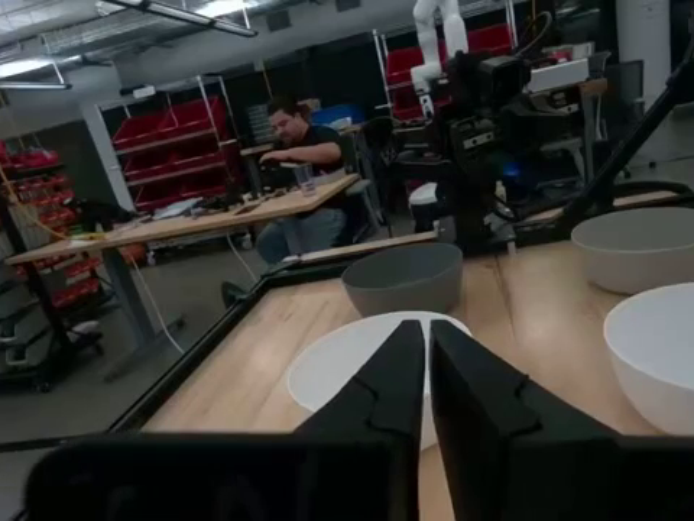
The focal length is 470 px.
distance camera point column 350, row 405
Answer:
7 centimeters
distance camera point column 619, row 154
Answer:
64 centimeters
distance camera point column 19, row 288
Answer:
305 centimeters
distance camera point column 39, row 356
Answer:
312 centimeters
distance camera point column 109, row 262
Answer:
305 centimeters
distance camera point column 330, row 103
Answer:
456 centimeters
